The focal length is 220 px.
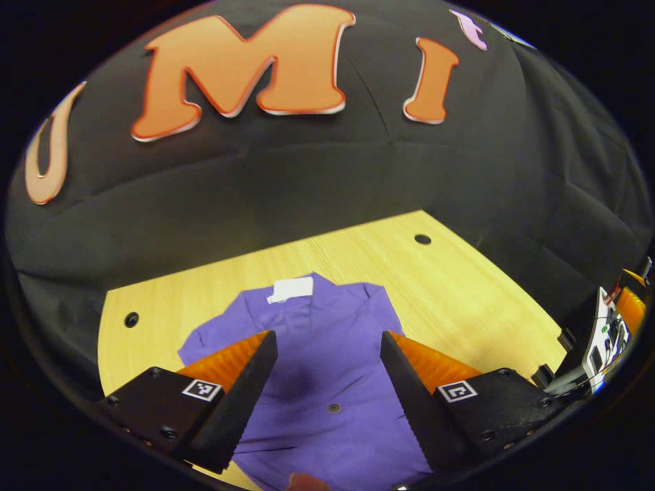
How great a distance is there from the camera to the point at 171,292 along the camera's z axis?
1.436 ft

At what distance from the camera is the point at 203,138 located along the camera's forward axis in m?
0.301

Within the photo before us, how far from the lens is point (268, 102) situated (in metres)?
0.288

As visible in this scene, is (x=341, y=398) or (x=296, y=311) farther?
(x=296, y=311)

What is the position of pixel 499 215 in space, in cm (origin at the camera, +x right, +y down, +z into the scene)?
(58.7, -12.2, 56.9)

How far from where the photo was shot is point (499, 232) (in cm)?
60.5

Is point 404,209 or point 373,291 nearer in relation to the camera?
point 373,291

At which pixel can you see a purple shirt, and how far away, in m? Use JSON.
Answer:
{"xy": [329, 368], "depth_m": 0.310}

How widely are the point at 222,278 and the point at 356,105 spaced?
1.754 feet

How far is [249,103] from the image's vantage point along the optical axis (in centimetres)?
28.1

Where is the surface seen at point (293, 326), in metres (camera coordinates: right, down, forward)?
(-0.064, 0.175, 0.383)

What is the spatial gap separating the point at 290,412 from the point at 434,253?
53.3 cm

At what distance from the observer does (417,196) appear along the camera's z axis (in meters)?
0.621

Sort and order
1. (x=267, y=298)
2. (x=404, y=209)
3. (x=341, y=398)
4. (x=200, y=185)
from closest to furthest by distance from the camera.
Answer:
(x=341, y=398) → (x=200, y=185) → (x=267, y=298) → (x=404, y=209)

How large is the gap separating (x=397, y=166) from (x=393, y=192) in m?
0.098

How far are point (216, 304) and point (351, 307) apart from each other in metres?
0.294

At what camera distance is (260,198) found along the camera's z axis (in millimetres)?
451

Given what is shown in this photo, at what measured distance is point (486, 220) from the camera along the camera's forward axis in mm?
614
